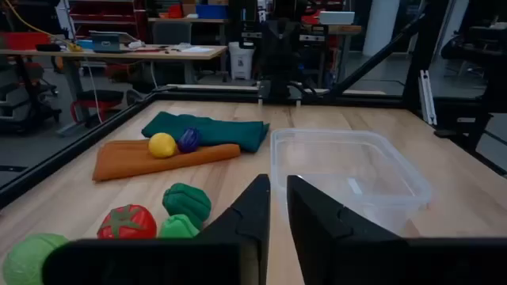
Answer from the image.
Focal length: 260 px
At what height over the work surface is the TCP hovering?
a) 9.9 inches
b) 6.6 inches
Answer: b) 6.6 inches
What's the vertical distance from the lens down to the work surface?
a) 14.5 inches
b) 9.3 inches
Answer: b) 9.3 inches
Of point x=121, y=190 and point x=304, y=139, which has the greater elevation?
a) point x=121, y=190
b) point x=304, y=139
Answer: b) point x=304, y=139
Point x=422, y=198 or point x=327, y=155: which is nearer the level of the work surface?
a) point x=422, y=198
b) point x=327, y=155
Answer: b) point x=327, y=155
